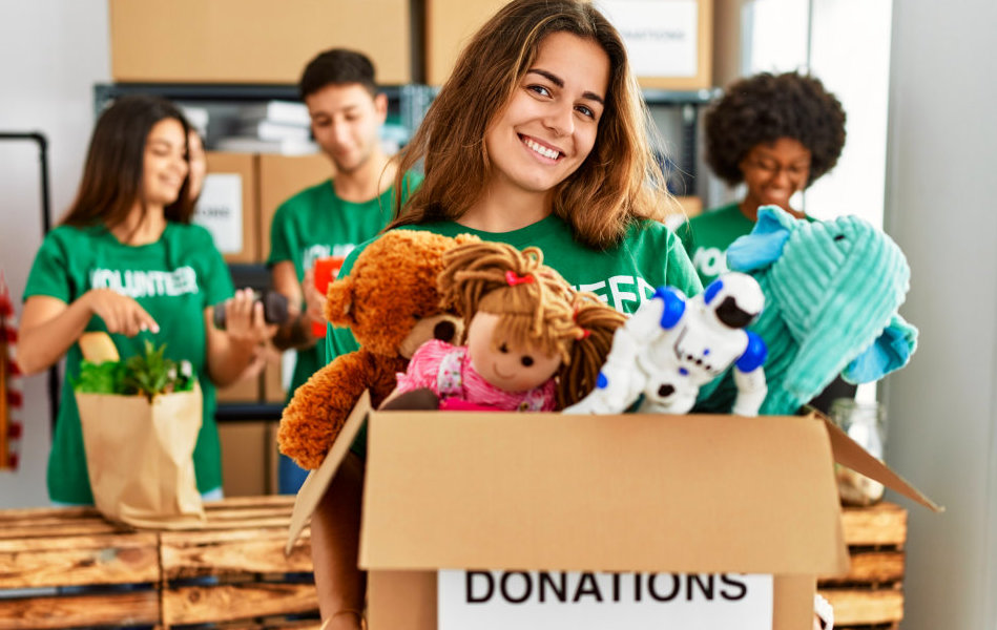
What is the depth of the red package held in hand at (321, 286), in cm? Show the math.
Edge pixels: (335, 256), (314, 336)
True size ≈ 16.3 cm
Size in the image = sqrt((335 - 314)^2 + (336 - 256)^2) = 83 px
Focal length ≈ 890 px
Distance from the camera = focal length * true size / size in the image = 890 * 16.3 / 83 = 174.8 cm
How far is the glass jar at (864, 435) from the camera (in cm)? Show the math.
Edge pixels: (854, 399), (858, 506)
True size ≈ 21.6 cm
Size in the image = sqrt((858 - 854)^2 + (506 - 399)^2) = 107 px
Distance from the camera = focal length * true size / size in the image = 890 * 21.6 / 107 = 179.7 cm
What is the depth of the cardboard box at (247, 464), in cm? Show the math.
Edge pixels: (247, 422), (247, 496)
True size ≈ 24.5 cm
Size in the image = 496 - 422 = 74 px
Distance from the camera = focal length * true size / size in the image = 890 * 24.5 / 74 = 294.7 cm
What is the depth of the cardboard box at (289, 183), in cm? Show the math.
Edge pixels: (262, 155), (262, 260)
True size ≈ 34.2 cm
Size in the image = 260 - 155 = 105 px
Distance from the camera = focal length * true size / size in the image = 890 * 34.2 / 105 = 289.9 cm
